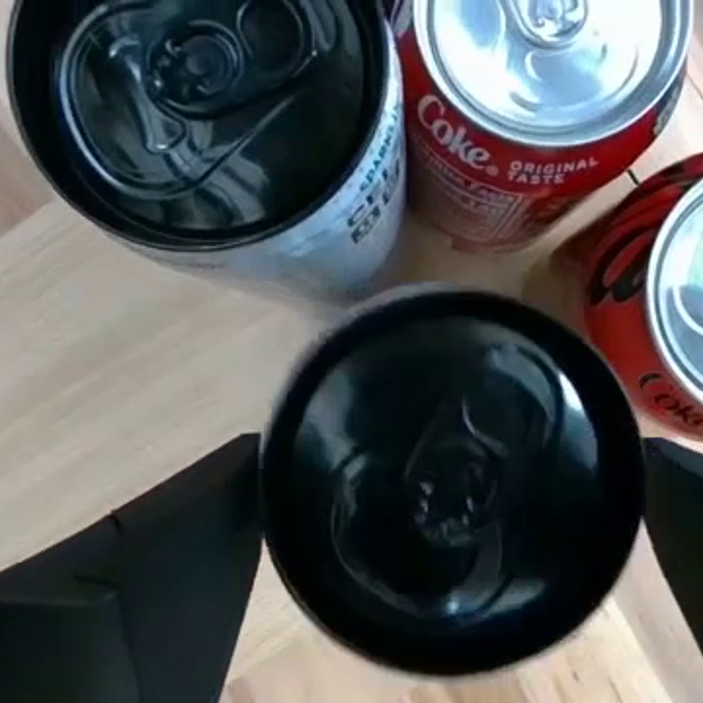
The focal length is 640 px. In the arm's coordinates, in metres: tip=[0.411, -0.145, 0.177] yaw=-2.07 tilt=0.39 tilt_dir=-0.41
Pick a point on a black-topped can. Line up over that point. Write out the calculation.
Black-topped can: pixel (455, 461)
Going straight down, the gripper lands at: (470, 460)
Offset right in the image ≈ -0.003 m
Offset up in the image ≈ 0.002 m
Image right, in the arm's axes = (cos(yaw), sin(yaw)) = (cos(-2.07), sin(-2.07)) = (-0.479, -0.878)
Image up, in the arm's axes = (-sin(yaw), cos(yaw)) = (0.878, -0.479)
Move = offset right × image right + offset up × image up = -0.003 × (-0.479, -0.878) + 0.002 × (0.878, -0.479) = (0.003, 0.002) m
Goal = tip + move = (0.411, -0.145) + (0.003, 0.002) = (0.414, -0.143) m
Length of the move = √(0.003² + 0.002²) = 0.004 m
Lined up before moving (within 0.02 m)? 0.004 < 0.02, so yes
